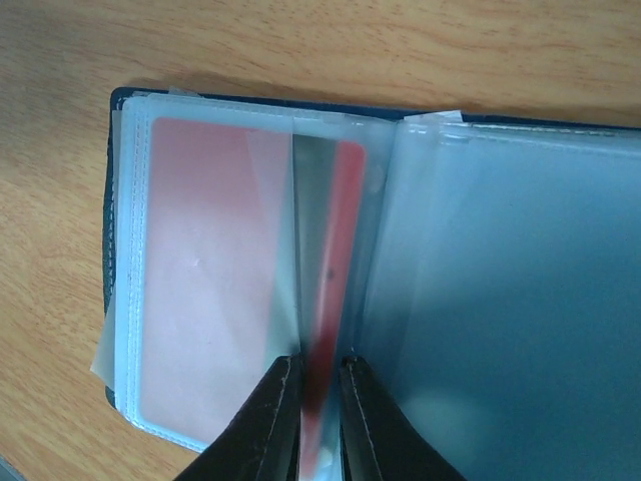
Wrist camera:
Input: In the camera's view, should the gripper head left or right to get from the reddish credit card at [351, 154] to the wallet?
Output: right
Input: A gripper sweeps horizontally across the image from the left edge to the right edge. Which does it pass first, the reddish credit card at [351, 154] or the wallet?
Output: the reddish credit card
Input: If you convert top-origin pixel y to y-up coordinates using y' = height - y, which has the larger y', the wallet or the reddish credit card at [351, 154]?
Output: the reddish credit card
